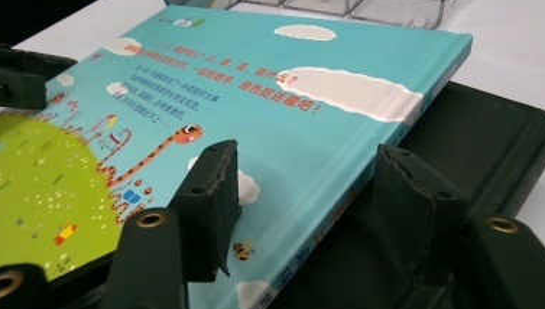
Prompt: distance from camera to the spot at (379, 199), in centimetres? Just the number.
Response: 9.2

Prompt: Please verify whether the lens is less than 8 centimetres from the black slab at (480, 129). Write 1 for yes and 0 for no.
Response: 0

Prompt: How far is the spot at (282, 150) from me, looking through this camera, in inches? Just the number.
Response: 4.7

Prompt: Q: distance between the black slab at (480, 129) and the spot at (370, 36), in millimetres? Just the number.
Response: 76

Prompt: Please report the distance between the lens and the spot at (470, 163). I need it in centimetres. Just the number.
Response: 12.2

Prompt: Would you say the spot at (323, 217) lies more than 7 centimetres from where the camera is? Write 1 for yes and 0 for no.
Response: 1

